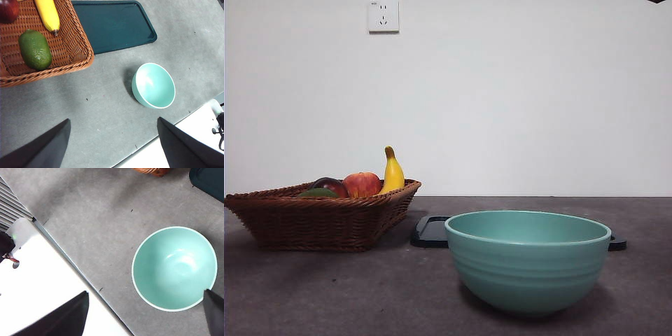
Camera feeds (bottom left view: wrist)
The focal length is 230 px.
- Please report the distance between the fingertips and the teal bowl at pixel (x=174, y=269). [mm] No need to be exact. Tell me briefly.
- Around 244 millimetres, I'd say.
